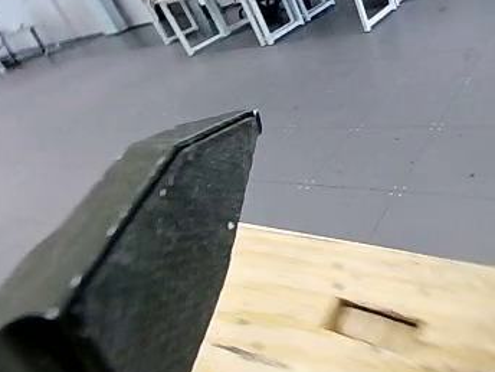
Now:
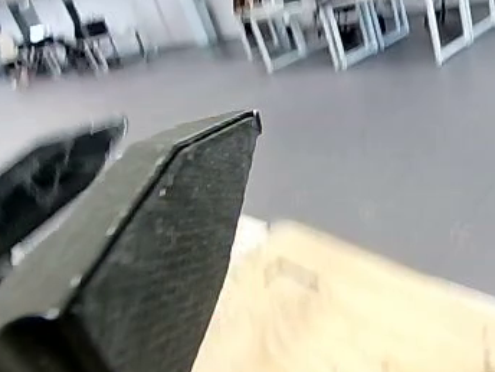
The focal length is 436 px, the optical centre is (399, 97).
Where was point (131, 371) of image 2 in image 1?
on the gripper
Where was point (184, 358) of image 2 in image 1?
on the gripper
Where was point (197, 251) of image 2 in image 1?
on the gripper
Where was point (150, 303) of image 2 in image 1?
on the gripper
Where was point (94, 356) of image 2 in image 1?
on the gripper
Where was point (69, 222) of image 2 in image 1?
on the gripper
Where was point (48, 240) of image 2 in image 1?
on the gripper
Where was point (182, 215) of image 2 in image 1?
on the gripper
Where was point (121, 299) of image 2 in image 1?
on the gripper
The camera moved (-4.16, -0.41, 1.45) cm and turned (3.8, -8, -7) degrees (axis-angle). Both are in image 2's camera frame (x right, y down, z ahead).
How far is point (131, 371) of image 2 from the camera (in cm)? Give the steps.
Same point in image 1: it moves with the camera, so can't triangulate
Depth by eye: about 5.8 cm
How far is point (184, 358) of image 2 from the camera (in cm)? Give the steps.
Same point in image 1: it moves with the camera, so can't triangulate
Depth by eye: about 6.8 cm
